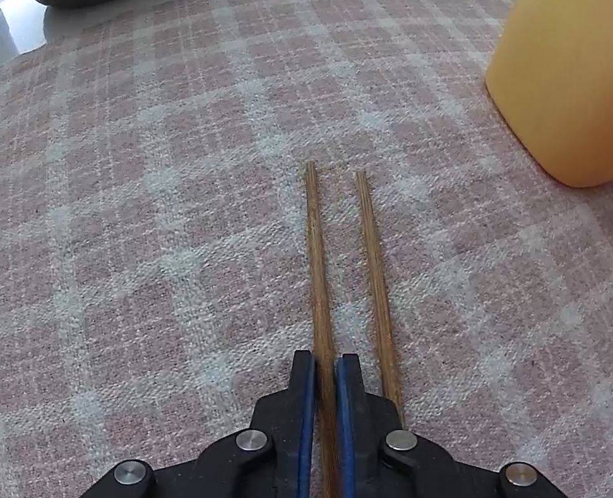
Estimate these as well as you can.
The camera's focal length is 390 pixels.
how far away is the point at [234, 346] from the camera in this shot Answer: About 127 millimetres from the camera.
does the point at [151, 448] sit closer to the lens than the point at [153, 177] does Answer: Yes
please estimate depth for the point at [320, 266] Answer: The depth is 140 millimetres.
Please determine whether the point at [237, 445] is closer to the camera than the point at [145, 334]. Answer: Yes
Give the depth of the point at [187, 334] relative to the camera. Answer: About 127 millimetres from the camera.
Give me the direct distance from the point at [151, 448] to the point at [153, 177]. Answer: Close to 105 millimetres.
